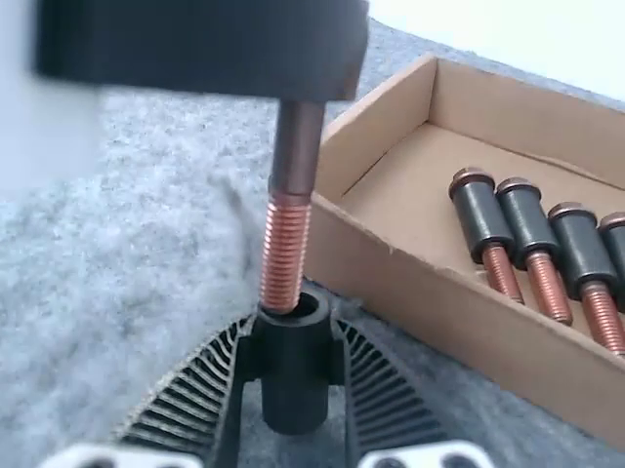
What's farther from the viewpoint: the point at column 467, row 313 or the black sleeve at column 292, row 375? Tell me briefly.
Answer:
Farther: the point at column 467, row 313
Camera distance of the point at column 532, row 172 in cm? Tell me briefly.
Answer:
Around 24.5 cm.
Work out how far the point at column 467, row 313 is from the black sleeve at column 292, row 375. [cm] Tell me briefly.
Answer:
The distance is about 6.0 cm.
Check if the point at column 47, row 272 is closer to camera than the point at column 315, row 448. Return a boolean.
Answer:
False
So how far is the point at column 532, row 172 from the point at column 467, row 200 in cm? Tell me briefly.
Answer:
roughly 7.2 cm
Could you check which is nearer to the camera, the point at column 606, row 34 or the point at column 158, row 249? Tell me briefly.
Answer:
The point at column 158, row 249 is in front.
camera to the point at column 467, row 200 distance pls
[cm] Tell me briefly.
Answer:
The depth is 19.8 cm.
